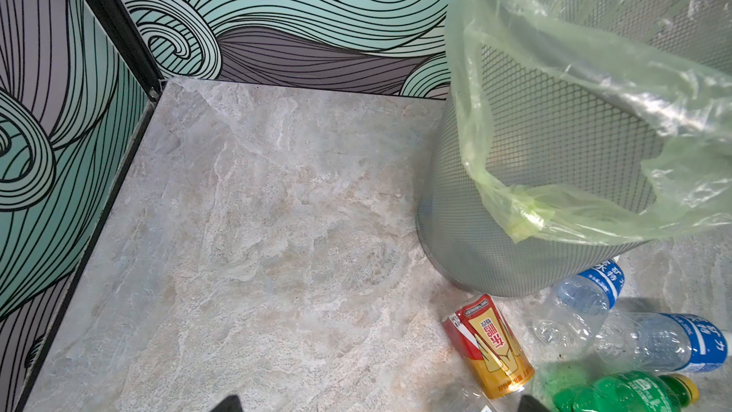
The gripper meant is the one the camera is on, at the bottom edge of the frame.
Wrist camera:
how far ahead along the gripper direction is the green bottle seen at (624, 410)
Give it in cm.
About 12.2 cm, forward only.
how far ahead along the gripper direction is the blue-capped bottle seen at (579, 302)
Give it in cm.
20.5 cm along the approach axis.
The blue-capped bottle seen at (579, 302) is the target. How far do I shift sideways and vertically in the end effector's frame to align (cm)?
The sideways and vertical offset from the gripper's axis to the blue-capped bottle seen at (579, 302) is 23.6 cm right and 11.9 cm down.
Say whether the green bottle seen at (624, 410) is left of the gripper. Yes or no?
No
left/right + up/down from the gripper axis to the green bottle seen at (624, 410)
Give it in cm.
In the end effector's frame, pointing the fingers straight at the green bottle seen at (624, 410) calls for a shift of 24.9 cm right and 18.1 cm down.
